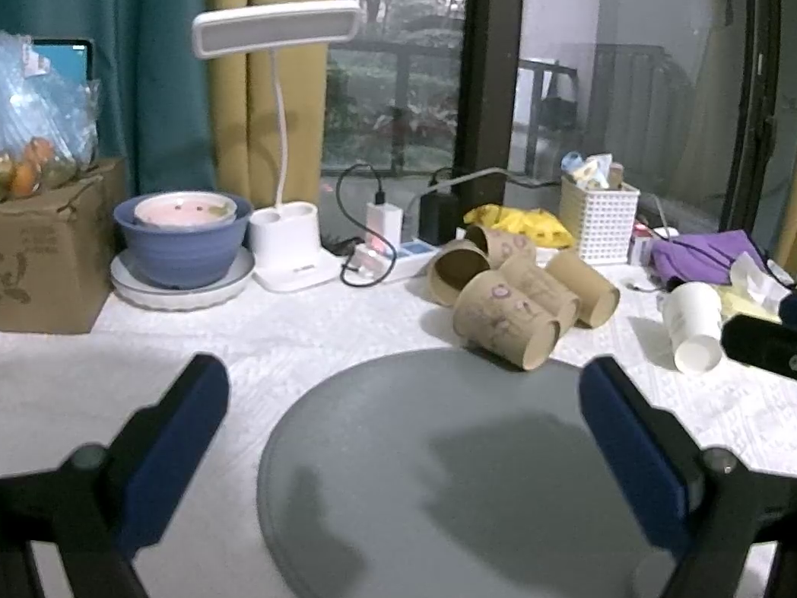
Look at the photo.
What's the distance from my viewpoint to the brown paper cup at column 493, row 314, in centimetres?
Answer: 40.4 cm
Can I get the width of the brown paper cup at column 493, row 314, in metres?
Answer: 0.058 m
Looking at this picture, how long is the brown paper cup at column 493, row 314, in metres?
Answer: 0.099 m
